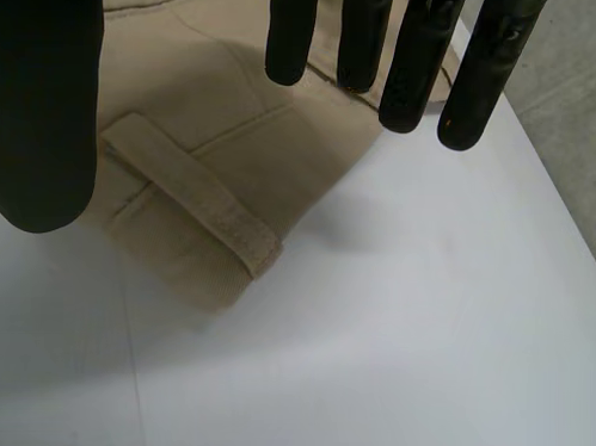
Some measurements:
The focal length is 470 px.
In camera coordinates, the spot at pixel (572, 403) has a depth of 0.292 m.
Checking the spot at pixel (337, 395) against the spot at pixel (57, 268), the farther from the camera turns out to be the spot at pixel (337, 395).
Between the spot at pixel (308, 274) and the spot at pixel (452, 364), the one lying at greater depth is the spot at pixel (452, 364).
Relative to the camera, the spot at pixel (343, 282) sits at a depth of 0.192 m.
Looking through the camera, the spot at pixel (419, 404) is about 0.190 m away.
